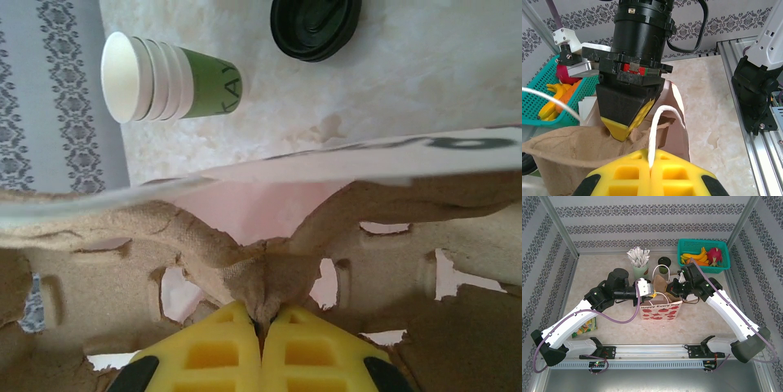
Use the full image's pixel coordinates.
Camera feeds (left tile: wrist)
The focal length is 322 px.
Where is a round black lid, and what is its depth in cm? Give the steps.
Position in the image: (316, 29)
Opposite edges: (271, 30), (354, 30)
Span in the image = 354 - 271 = 83 px
True span ≈ 8.3 cm
Distance from the camera = focal length * true span / span in the image = 322 * 8.3 / 83 = 32.2 cm
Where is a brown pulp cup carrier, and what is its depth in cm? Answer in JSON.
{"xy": [269, 278], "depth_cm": 9.2}
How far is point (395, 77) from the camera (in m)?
0.289
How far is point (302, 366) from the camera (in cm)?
6.0
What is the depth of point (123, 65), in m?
0.321
